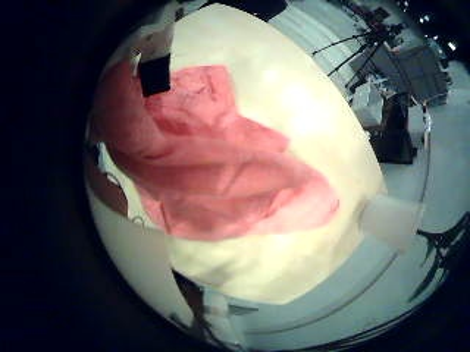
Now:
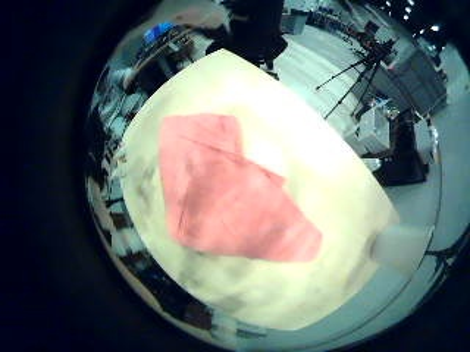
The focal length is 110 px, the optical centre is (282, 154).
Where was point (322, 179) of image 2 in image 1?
[316, 130]
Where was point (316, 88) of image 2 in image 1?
[313, 53]
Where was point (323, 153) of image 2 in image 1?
[319, 102]
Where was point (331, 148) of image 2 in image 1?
[327, 100]
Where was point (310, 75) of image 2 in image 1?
[308, 40]
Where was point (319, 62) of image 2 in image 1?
[319, 29]
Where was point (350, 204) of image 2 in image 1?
[343, 163]
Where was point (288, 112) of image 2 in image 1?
[282, 55]
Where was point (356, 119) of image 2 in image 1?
[350, 90]
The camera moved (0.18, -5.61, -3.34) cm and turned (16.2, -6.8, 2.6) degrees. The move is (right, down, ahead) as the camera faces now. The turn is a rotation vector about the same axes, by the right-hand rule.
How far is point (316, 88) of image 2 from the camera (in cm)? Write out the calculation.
Match in image 1: (313, 53)
Lens distortion: too large to triangulate
Estimated depth ≈ 137.1 cm
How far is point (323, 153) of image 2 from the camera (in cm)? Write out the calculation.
Match in image 1: (319, 102)
Lens distortion: too large to triangulate
Estimated depth ≈ 29.5 cm
